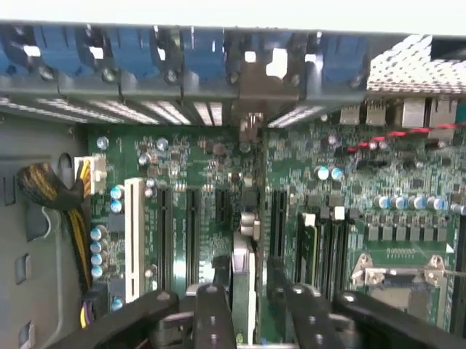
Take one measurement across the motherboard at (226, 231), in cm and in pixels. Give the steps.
Physical size ≈ 27.0 cm
Edges: (92, 238), (459, 220)
Size in the image = sqrt((459 - 92)^2 + (238 - 220)^2) = 367 px
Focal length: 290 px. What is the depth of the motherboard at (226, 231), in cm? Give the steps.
Depth = focal length * physical size / size in the image = 290 * 27.0 / 367 = 21.3 cm
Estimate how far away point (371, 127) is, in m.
0.205
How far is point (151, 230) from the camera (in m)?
0.206
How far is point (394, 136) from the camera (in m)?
0.206
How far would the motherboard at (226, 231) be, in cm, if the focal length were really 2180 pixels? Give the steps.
Depth = focal length * physical size / size in the image = 2180 * 27.0 / 367 = 160.4 cm
